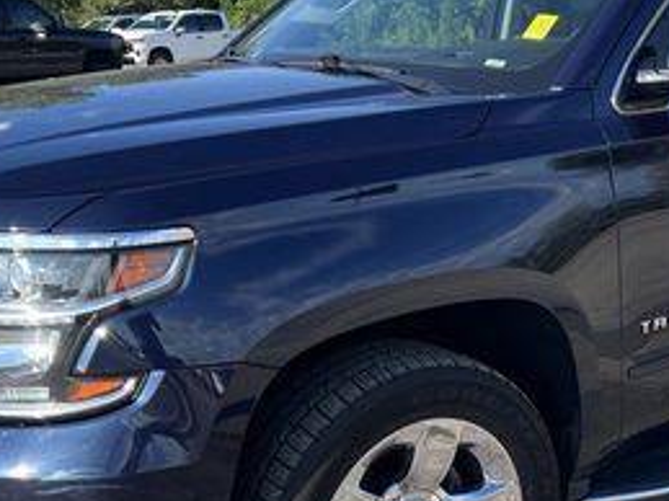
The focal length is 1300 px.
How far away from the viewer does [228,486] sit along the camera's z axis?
2.66 meters

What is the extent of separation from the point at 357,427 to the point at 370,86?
0.98m

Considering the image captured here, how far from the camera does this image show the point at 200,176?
2.69 meters

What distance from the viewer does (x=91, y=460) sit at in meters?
2.54

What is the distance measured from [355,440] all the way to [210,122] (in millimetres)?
778

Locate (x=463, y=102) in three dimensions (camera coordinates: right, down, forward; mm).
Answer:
(306, -348, 3101)

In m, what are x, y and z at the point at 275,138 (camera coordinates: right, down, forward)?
(-0.12, -0.23, 2.83)

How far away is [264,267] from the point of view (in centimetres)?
267

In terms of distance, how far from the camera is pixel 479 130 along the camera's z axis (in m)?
3.02

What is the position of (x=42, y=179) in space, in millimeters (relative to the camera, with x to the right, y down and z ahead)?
(-562, -133, 2655)

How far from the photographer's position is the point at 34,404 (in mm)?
2587

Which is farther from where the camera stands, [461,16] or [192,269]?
[461,16]

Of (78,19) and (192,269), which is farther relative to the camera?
(78,19)

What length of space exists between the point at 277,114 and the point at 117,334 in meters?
0.73

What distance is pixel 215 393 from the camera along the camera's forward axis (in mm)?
2622

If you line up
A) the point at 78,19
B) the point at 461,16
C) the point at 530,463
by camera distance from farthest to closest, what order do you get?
1. the point at 78,19
2. the point at 461,16
3. the point at 530,463

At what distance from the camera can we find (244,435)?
2.68m

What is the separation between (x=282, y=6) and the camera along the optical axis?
459cm

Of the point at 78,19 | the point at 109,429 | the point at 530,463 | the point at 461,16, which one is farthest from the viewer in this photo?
the point at 78,19

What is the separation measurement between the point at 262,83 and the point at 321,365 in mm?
957

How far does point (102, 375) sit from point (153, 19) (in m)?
31.1

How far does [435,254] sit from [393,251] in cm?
11

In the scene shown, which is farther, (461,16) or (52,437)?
(461,16)
